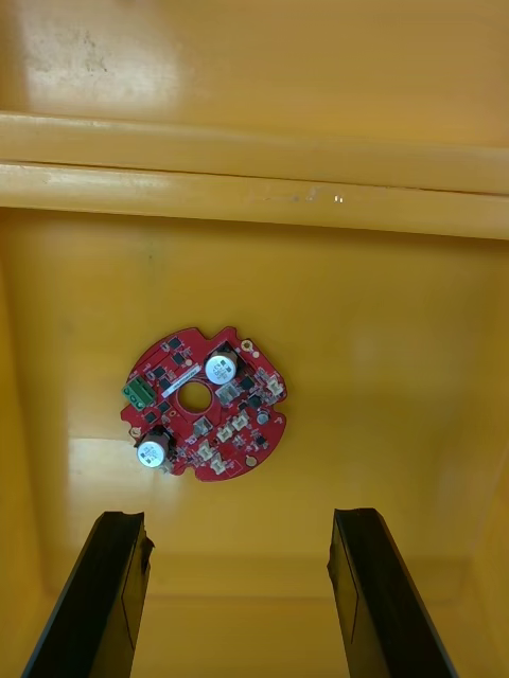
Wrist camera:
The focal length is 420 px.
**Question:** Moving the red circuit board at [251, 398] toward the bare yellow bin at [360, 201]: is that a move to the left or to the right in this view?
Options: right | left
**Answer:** right

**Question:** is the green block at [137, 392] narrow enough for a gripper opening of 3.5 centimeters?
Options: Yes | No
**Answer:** Yes

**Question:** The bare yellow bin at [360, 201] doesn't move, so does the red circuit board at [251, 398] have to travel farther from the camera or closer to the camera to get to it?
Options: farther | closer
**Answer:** closer

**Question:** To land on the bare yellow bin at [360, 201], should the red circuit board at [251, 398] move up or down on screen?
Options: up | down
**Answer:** up

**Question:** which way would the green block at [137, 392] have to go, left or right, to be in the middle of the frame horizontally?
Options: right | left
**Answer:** right

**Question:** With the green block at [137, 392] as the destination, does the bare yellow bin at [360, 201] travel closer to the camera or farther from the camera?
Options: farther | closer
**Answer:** farther

